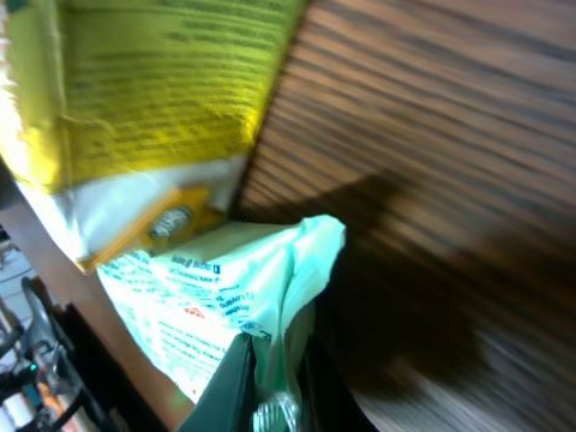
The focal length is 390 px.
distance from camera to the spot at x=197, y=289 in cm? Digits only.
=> 9.1
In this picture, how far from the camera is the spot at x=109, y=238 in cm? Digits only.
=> 7.7
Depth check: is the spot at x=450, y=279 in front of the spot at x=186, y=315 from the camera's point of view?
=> Yep.
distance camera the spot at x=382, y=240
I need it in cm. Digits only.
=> 7.7
